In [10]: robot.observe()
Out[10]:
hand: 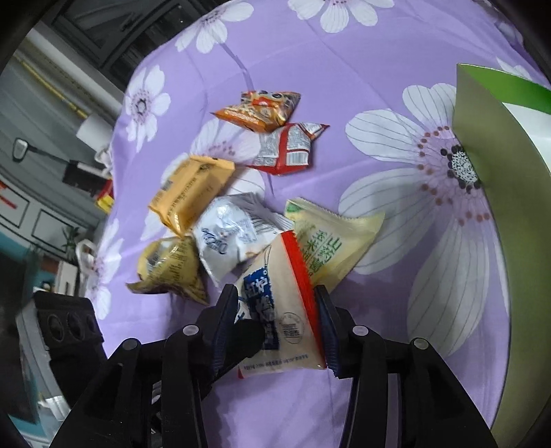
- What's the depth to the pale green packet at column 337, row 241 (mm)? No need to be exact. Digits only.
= 125
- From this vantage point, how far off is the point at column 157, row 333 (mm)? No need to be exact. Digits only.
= 192
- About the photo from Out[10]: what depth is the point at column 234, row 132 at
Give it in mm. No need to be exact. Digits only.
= 271
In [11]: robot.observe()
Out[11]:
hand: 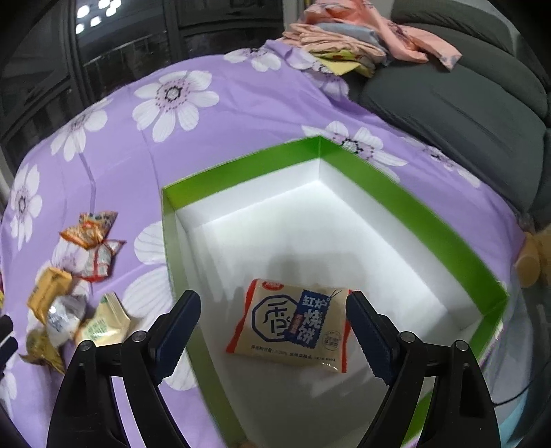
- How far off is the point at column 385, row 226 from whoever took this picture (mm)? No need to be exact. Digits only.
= 206
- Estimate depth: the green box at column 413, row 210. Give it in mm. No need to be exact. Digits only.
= 161
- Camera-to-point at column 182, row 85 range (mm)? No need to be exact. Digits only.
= 429
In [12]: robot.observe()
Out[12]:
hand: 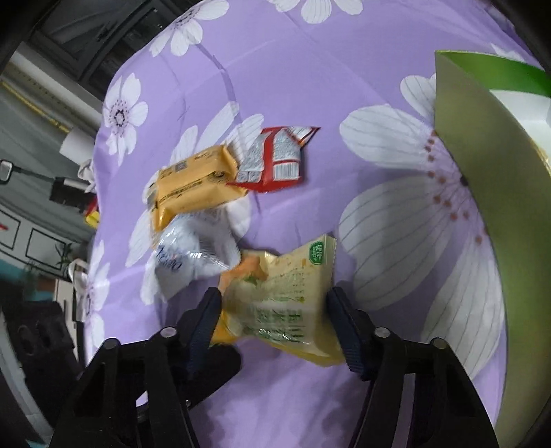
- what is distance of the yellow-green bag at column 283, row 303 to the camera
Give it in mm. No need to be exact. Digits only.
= 110
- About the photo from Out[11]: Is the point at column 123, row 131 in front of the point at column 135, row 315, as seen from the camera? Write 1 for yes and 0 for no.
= 0
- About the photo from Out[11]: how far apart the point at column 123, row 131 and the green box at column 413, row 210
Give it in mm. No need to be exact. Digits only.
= 610
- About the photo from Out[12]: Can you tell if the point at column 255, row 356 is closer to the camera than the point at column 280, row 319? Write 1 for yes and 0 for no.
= 0
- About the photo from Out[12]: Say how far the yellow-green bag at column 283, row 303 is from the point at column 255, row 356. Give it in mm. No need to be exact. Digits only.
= 52
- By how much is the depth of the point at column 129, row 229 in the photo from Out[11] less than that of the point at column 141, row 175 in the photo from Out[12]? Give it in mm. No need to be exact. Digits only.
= 59
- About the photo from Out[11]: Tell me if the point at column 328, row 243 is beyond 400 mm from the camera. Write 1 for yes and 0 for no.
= 0
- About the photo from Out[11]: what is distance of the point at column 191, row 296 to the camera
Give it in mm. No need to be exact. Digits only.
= 97
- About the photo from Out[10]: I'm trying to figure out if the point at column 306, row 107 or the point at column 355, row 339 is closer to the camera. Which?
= point at column 355, row 339
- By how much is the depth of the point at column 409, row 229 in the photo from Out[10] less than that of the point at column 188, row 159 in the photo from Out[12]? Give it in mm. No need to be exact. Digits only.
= 74
